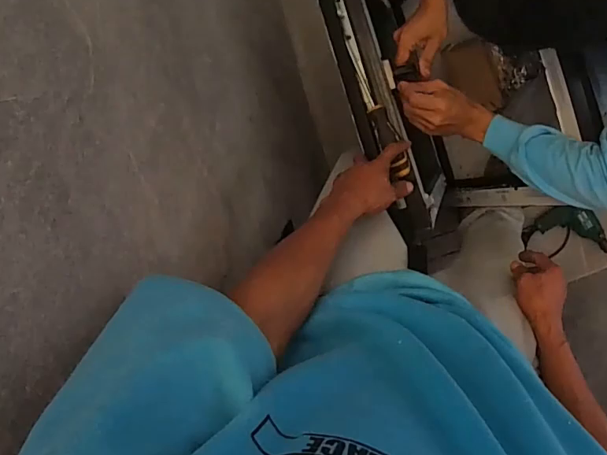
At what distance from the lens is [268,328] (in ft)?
1.243

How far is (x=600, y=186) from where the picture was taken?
57.9 centimetres

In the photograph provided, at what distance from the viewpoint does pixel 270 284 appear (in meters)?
0.395

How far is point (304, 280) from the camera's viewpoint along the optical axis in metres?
0.430

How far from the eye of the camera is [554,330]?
50.0 centimetres

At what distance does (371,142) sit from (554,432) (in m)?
0.481

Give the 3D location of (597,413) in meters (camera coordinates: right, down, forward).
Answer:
(0.288, 0.200, 0.403)

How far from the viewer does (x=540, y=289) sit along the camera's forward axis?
1.784 ft

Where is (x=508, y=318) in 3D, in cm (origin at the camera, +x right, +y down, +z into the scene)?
(23.9, 11.1, 53.1)

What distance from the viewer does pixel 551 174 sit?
0.613m

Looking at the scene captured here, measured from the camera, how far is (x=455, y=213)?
1116 millimetres

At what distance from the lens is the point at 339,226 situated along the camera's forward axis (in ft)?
1.646

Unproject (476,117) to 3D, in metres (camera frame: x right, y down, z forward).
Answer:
(0.248, -0.161, 0.659)
